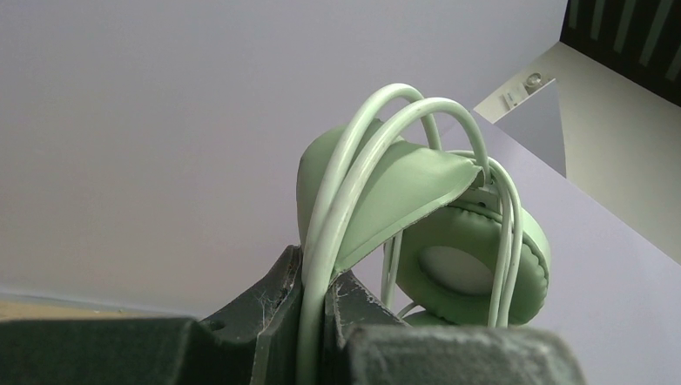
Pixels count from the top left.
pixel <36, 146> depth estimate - 51.5 centimetres
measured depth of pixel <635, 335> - 67.5 centimetres
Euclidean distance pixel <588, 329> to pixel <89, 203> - 93.1 centimetres
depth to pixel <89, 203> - 61.9 centimetres
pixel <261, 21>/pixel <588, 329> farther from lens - pixel <588, 329>
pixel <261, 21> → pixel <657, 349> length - 86.0 centimetres
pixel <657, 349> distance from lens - 65.4 centimetres
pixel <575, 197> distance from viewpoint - 80.7 centimetres
